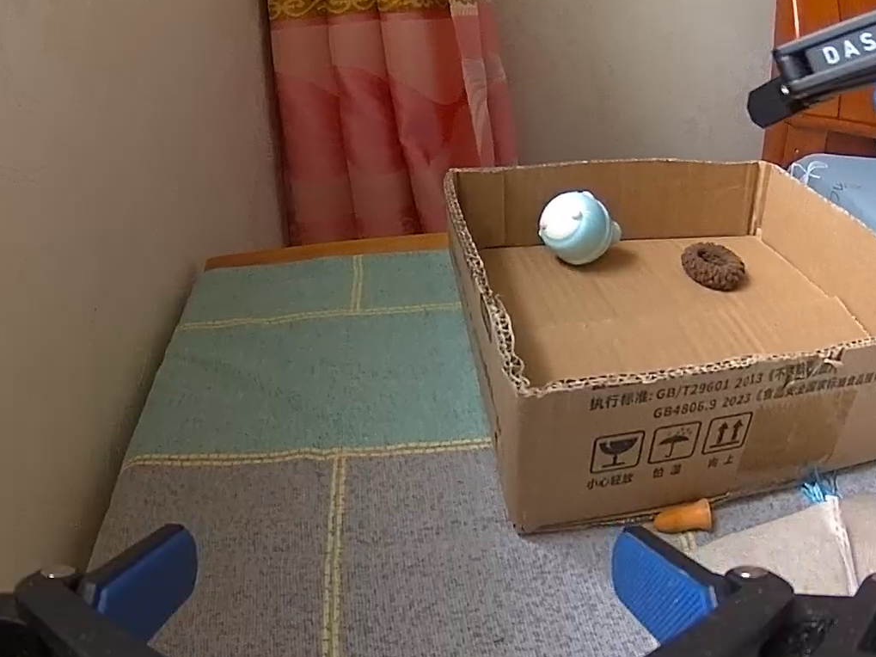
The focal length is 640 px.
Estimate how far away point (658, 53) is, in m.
1.088
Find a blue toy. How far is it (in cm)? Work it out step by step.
Position in the image: (578, 227)
Opposite edges: (551, 198), (601, 256)
Span in the image = sqrt((601 - 551)^2 + (256 - 198)^2) = 77 px
Real span ≈ 4.9 cm
Depth = focal length * real span / span in the image = 640 * 4.9 / 77 = 40.7 cm
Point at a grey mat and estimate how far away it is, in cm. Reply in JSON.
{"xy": [413, 560], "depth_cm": 25.0}
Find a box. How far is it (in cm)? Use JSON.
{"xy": [739, 422], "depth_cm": 22.6}
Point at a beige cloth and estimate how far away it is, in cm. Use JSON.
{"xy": [834, 551], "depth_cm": 18.7}
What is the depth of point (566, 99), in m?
1.148
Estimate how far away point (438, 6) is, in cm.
72.3
